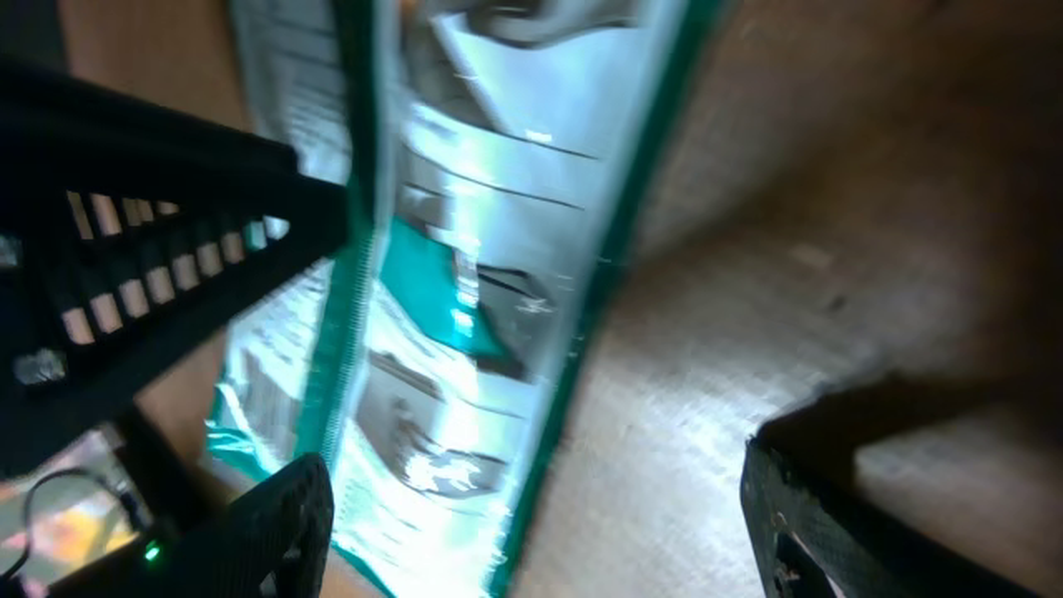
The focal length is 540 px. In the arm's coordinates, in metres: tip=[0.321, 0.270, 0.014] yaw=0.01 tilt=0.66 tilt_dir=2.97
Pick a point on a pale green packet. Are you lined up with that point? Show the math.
Pale green packet: pixel (422, 392)
Going straight down, the gripper lands at: (602, 429)
Offset right in the picture ≈ -0.056 m
Offset up in the picture ≈ -0.009 m, after correcting for the viewing angle (in raw pixels, the point is above the landing spot)
Picture right, in the arm's axes = (cos(yaw), sin(yaw)) = (cos(0.01), sin(0.01)) = (1.000, 0.010)
Picture up, in the arm's axes = (-sin(yaw), cos(yaw)) = (-0.010, 1.000)
Move = offset right · picture right + offset up · picture up = -0.056 · (1.000, 0.010) + (-0.009) · (-0.010, 1.000) = (-0.056, -0.010) m
Target = tip + move = (0.321, 0.270) + (-0.056, -0.010) = (0.265, 0.260) m
Distance to move = √((-0.056)² + (-0.010)²) = 0.057 m
Lined up (within 0.02 m)? 0.057 ≥ 0.02, so no
